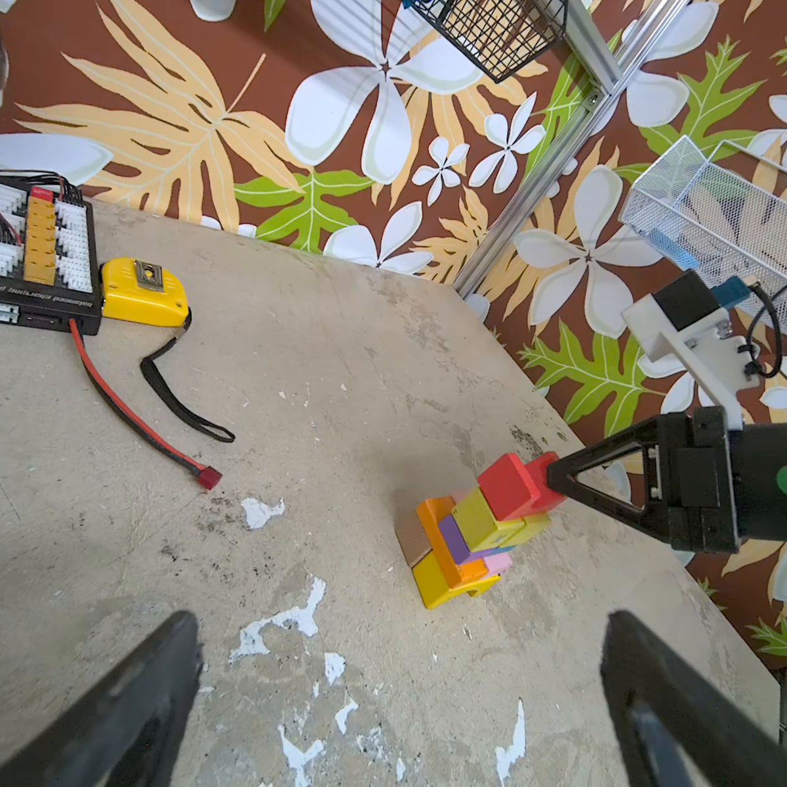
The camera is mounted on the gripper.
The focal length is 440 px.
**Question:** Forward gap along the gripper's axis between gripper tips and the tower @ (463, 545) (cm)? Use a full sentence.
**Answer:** Looking down the gripper's axis, the fingertips are behind the tower @ (463, 545) by 15.6 centimetres.

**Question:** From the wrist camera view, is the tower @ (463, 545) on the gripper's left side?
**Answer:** no

